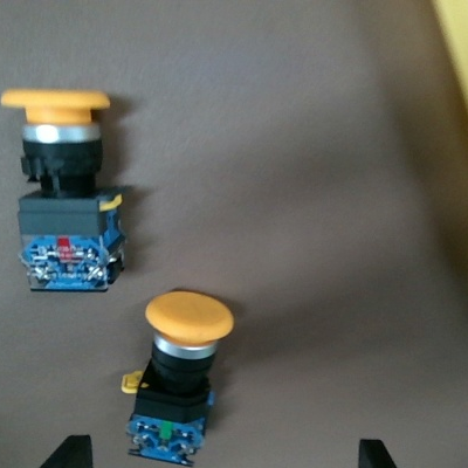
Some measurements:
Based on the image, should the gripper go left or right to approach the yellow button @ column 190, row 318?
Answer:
left
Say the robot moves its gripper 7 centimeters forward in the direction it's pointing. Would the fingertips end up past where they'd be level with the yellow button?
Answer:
yes
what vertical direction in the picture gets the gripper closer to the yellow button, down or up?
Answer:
up
